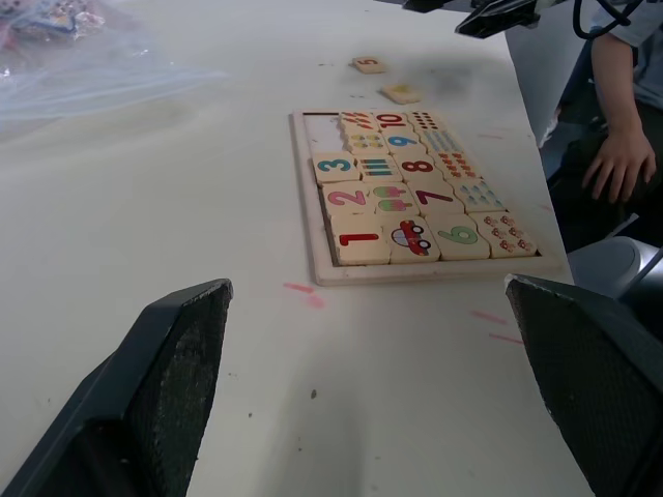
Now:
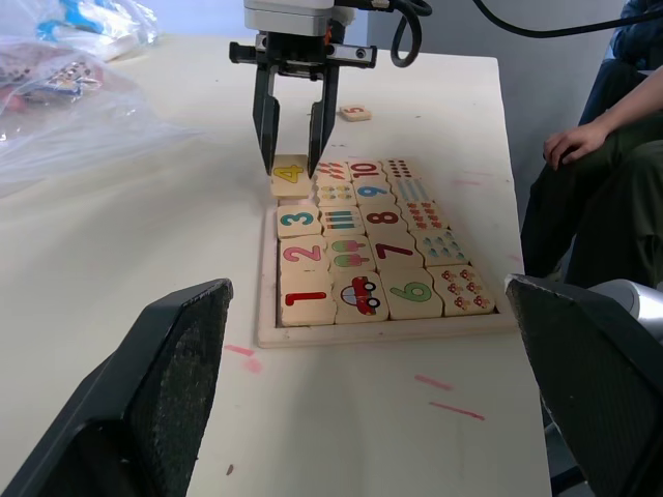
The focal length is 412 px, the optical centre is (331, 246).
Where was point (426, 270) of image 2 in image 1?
[468, 216]
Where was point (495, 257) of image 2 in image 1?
[529, 206]
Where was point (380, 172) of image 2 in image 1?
[407, 123]
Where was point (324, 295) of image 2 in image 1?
[376, 236]
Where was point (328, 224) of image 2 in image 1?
[366, 171]
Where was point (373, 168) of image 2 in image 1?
[399, 119]
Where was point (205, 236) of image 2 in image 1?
[243, 180]
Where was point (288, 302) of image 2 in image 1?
[343, 243]
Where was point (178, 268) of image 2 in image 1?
[222, 210]
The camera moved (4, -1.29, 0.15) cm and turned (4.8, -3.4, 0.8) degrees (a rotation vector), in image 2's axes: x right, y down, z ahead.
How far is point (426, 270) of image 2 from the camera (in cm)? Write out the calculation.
Same point in image 1: (468, 216)
Lens distortion: small
Without the rotation = (468, 216) rotated by (-4.8, 3.4, -0.8) degrees = (495, 248)
Disparity in x = 495 - 426 = 69 px
Pixels from centre = 495 - 331 = 164 px
Depth = (focal length × move right - pixels from centre × move ahead) / disparity = (412 × 4 - 164 × 0.15) / 69 = (1648 - 24.6) / 69 = 1623.4 / 69 = 23.5 cm
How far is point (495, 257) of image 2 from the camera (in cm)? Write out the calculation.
Same point in image 1: (529, 206)
Lens distortion: small
Without the rotation = (529, 206) rotated by (-4.8, 3.4, -0.8) degrees = (559, 237)
Disparity in x = 559 - 495 = 64 px
Pixels from centre = 559 - 331 = 228 px
Depth = (focal length × move right - pixels from centre × move ahead) / disparity = (412 × 4 - 228 × 0.15) / 64 = (1648 - 34.2) / 64 = 1613.8 / 64 = 25.2 cm
